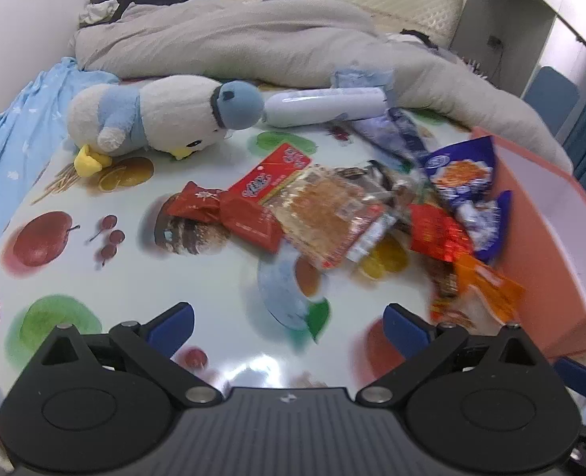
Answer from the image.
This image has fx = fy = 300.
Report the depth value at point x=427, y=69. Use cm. The camera is separated from point x=427, y=69 by 60.4 centimeters.
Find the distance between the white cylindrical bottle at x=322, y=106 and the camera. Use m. Along the camera's viewing axis, the white cylindrical bottle at x=322, y=106 is 0.449 meters out.
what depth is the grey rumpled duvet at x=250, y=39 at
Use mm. The z-distance from the camera to the grey rumpled duvet at x=250, y=39 is 523 millimeters.
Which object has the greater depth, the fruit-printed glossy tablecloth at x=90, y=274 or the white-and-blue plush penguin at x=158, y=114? In this photo, of the fruit-printed glossy tablecloth at x=90, y=274 and the white-and-blue plush penguin at x=158, y=114, the more distant one is the white-and-blue plush penguin.
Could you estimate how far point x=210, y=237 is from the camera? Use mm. Seen from the camera, point x=210, y=237 lies at a depth of 303 millimeters.
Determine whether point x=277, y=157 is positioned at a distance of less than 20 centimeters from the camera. No
